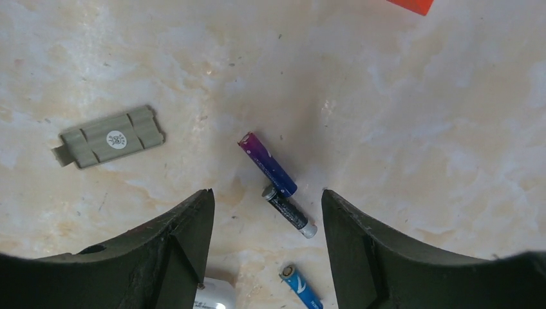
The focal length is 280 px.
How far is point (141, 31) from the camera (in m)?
0.141
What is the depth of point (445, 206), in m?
0.181
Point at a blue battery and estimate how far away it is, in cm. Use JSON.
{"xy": [251, 144], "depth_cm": 15.7}
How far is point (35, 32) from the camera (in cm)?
14.0
